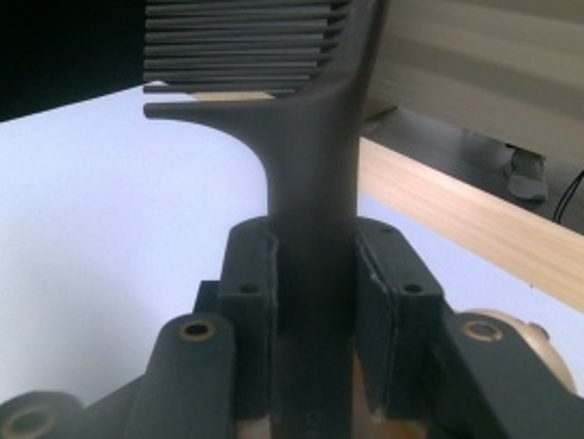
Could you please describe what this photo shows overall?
A dark comb is held upright between the two black jaws of a gripper, with its teeth pointing to the left. Behind it is a white surface with a light wooden edge, and a shoe and some dark cable can be seen on the floor at the right.
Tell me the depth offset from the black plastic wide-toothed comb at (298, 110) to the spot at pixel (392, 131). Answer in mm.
about 1942 mm
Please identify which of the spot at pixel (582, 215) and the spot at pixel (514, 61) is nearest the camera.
the spot at pixel (514, 61)
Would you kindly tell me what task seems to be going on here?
Gripping and holding a comb.
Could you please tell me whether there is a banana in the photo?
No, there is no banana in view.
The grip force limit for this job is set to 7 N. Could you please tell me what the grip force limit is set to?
The grip force limit is set to 7 N.
